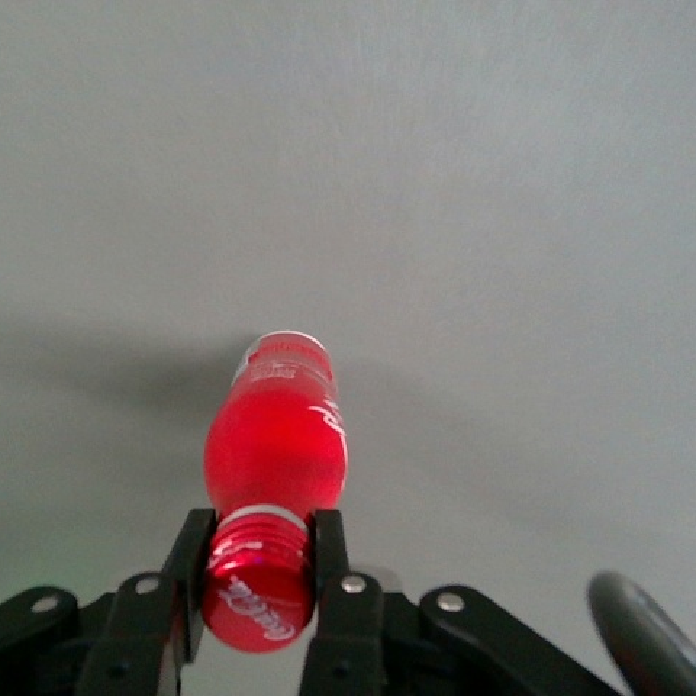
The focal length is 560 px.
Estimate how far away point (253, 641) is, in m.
0.128
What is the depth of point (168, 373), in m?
0.365
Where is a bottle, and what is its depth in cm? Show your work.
Pixel: (277, 442)
Endpoints: (208, 490), (340, 492)
Apparent size = √((340 − 208)² + (492 − 490)²) = 132 px
True size ≈ 4.1 cm
Distance from the camera = focal length × true size ÷ apparent size = 560 × 4.1 ÷ 132 = 17.4 cm
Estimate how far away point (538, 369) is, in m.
0.367
